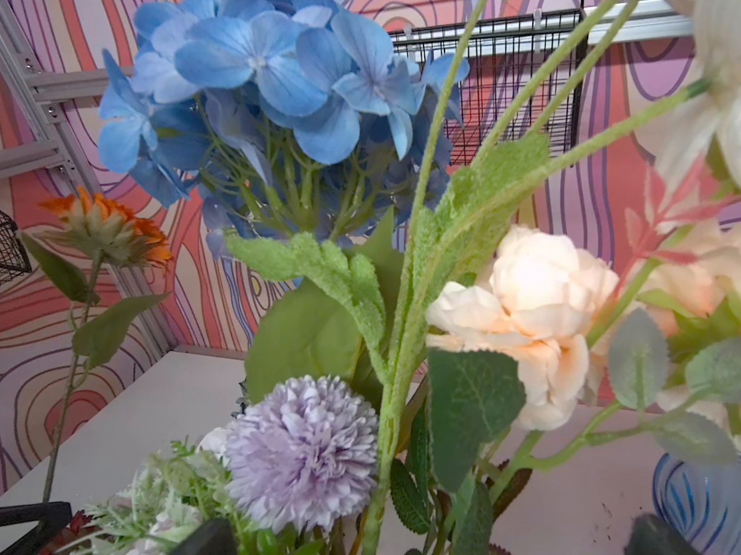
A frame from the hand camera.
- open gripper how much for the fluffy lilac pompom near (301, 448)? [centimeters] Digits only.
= 5.6
